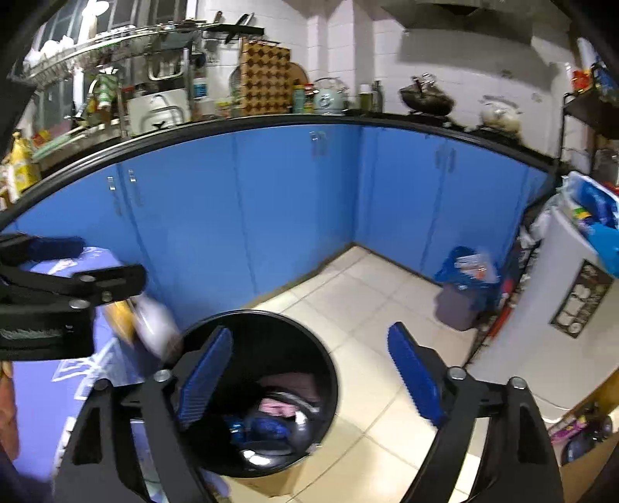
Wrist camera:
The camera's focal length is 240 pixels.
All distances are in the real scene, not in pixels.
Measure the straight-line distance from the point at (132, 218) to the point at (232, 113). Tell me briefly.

Estimated: 81.1 centimeters.

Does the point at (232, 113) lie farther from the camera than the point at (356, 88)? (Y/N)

N

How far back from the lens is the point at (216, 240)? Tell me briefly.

Roughly 78.8 centimeters from the viewpoint.

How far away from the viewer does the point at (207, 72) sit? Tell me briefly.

85.4 centimeters, roughly.

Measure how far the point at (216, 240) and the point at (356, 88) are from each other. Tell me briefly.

Somewhere around 130.7 centimeters.

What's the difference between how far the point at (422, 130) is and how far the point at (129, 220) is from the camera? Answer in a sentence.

Depth difference is 32.9 centimeters.

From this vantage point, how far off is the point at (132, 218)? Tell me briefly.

53.3 centimeters or so.

